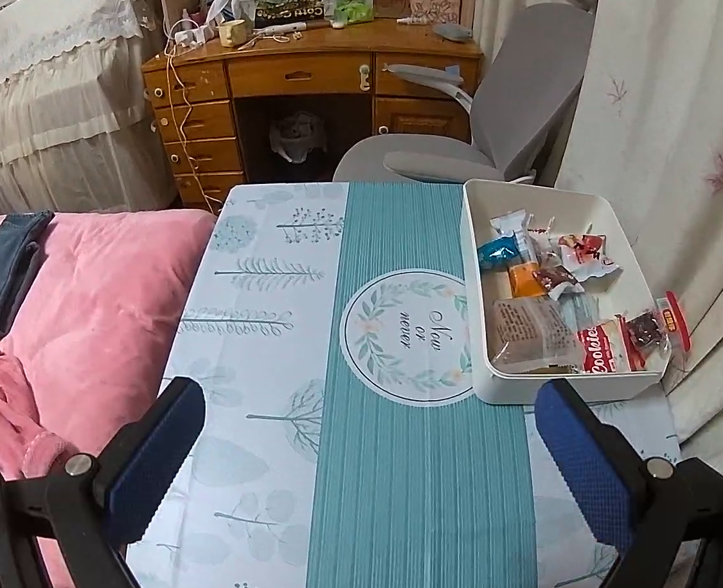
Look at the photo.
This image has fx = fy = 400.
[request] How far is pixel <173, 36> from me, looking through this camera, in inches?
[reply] 46.4in
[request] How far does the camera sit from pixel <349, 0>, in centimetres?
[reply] 128.9cm
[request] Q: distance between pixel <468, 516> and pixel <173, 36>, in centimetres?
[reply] 170.0cm
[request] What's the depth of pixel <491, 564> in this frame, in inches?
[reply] 12.5in
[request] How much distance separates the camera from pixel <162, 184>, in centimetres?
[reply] 149.9cm
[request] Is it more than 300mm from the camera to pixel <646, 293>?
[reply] yes
